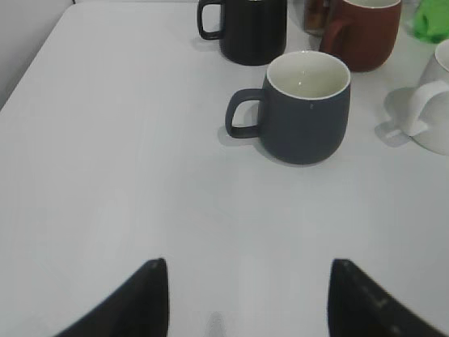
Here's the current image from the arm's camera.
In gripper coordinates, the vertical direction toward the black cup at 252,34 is up.
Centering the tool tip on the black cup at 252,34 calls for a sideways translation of 1.1 cm to the right.
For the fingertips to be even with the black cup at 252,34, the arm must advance 42.4 cm.
